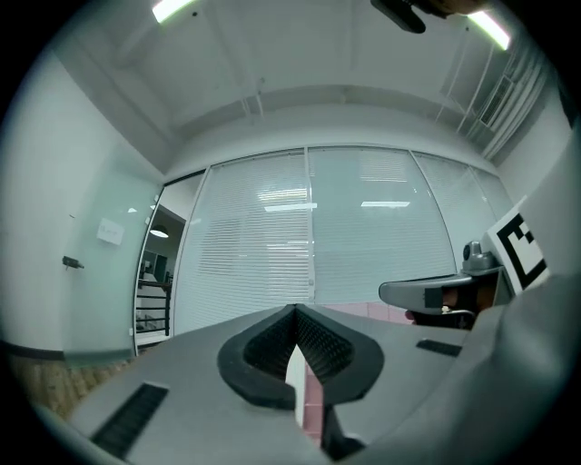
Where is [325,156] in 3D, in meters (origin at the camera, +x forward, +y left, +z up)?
(1.047, -0.284, 0.644)

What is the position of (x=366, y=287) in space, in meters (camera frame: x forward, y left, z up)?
(0.687, -0.420, -0.306)

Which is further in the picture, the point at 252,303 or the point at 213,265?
the point at 213,265

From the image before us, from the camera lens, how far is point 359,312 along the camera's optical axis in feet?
1.356

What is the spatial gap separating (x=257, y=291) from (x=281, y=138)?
1.363 meters

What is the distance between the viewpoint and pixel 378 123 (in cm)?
113.6

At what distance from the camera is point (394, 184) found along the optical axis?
86.2 cm

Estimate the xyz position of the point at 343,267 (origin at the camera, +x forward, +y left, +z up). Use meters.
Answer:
(0.746, -0.298, -0.197)

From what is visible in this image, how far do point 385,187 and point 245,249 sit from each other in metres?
1.089

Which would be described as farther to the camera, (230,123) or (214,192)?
(230,123)

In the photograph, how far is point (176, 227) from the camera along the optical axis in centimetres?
236.3

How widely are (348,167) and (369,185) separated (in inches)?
8.78

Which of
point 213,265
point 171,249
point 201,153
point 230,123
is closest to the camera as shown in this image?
point 213,265

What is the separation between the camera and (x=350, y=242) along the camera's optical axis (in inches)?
30.89

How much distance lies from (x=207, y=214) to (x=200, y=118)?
1646 millimetres

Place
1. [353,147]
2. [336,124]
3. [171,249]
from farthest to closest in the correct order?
[171,249]
[336,124]
[353,147]

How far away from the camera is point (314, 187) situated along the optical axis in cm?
95.6

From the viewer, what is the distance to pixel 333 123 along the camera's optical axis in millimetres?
1198

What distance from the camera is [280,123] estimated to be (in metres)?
1.311

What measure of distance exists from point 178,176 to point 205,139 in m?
0.660

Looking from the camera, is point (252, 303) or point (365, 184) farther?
point (365, 184)

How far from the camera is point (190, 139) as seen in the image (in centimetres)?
157.5

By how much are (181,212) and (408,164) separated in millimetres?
2804
